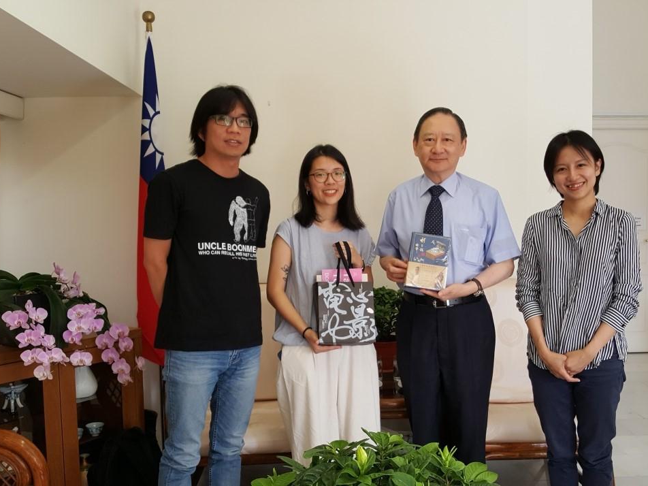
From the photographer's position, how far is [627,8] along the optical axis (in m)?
5.48

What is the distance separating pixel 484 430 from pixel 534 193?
5.42 ft

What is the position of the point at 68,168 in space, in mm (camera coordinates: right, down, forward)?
(-1489, -435, 3400)

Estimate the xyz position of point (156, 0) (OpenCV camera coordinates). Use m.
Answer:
(-0.96, -1.40, 3.32)

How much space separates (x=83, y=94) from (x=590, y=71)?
297 cm

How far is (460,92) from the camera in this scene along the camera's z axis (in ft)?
10.9

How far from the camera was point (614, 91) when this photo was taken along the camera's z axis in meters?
5.56

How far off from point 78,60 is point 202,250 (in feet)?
4.23

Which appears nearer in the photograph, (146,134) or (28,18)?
(28,18)

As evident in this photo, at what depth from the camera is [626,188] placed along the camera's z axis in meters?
5.66

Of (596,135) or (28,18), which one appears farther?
(596,135)

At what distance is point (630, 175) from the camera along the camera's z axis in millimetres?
5640

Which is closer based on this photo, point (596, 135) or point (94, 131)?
point (94, 131)

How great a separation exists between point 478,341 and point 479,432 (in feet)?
1.19

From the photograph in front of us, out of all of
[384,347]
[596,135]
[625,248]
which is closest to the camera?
[625,248]

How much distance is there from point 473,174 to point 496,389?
1.26 metres

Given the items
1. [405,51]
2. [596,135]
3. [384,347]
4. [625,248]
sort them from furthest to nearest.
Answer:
[596,135] > [405,51] > [384,347] > [625,248]

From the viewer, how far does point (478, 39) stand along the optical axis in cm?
330

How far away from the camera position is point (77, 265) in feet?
11.2

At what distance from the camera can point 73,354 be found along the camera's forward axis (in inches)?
96.1

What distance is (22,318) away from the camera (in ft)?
7.57

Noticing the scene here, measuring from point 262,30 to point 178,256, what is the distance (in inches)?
72.4

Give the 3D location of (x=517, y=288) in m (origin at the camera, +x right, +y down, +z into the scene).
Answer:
(0.77, 0.18, 2.20)
